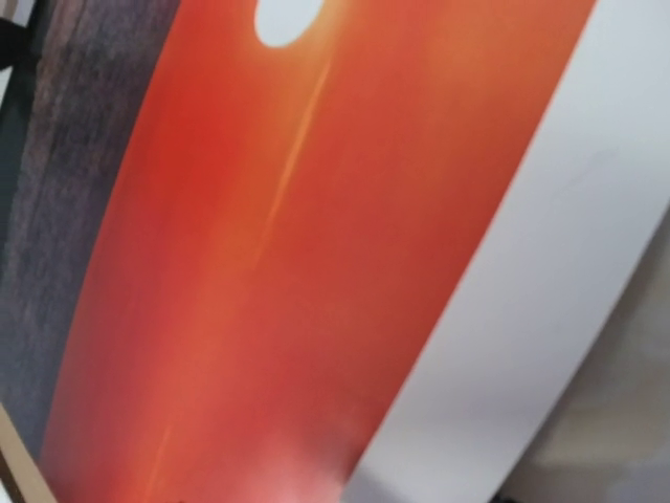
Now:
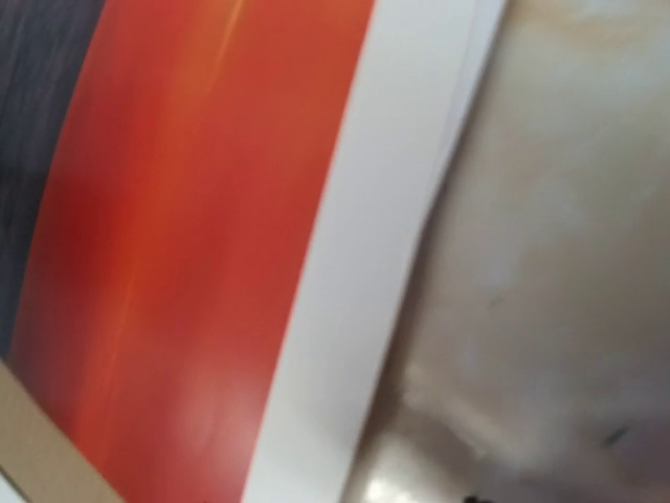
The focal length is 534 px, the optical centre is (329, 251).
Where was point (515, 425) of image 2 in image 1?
out of view
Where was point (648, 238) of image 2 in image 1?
out of view
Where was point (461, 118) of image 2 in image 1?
out of view
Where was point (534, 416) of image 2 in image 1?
out of view
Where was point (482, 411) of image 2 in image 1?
out of view
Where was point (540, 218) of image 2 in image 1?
out of view
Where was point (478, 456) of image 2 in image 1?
out of view
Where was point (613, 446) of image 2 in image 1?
out of view
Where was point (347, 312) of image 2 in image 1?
out of view
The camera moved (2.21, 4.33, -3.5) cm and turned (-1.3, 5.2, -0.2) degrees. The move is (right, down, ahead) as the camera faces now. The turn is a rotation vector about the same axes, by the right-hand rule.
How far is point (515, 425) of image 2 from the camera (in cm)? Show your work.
Same point in image 1: out of view, so can't triangulate
Depth ~ 10.6 cm
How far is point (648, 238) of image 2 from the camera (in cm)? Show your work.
Same point in image 1: out of view, so can't triangulate
Depth ~ 9.5 cm
